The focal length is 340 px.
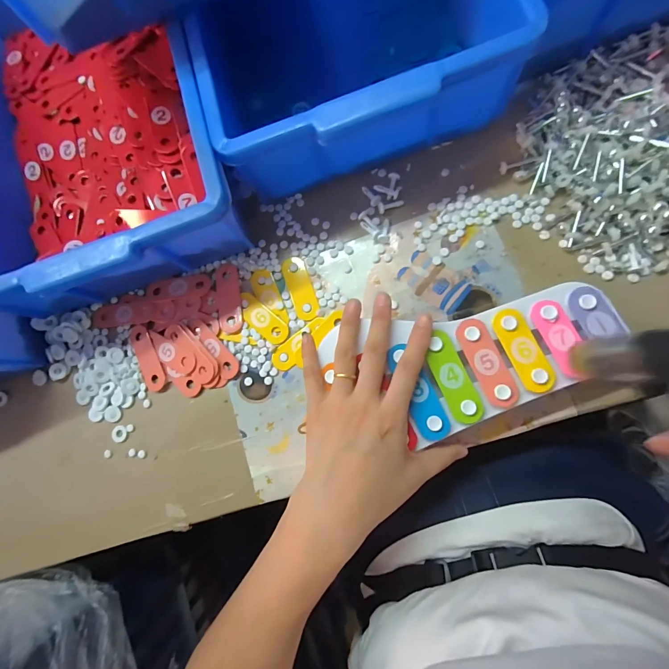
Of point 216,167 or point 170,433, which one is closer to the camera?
point 216,167

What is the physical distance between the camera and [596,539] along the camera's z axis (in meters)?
0.266

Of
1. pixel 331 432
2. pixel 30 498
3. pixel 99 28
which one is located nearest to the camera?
pixel 331 432

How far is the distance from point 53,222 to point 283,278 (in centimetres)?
24.6

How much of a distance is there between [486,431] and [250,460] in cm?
20.7

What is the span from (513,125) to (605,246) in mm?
136

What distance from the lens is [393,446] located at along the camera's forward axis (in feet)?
0.776

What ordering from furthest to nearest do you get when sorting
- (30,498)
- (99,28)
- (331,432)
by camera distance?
(30,498)
(99,28)
(331,432)

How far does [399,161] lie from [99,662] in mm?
525

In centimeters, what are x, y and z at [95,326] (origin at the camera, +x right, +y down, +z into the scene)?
(-24.5, -0.8, 35.1)

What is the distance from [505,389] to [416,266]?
0.128m

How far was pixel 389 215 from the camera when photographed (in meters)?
0.323

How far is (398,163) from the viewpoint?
32.8 cm

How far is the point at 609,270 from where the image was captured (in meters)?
0.282

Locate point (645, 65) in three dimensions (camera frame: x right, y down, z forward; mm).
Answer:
(270, -233, 297)

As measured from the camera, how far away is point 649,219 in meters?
0.270

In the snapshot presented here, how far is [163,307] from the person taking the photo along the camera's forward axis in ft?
1.116

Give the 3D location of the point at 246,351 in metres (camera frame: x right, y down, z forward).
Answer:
(-0.083, 0.016, 0.324)

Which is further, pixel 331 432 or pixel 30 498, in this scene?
pixel 30 498

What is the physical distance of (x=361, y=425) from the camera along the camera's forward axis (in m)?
0.238

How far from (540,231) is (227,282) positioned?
28.9cm

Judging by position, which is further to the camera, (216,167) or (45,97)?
(45,97)

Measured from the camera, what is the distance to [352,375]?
25.6 centimetres
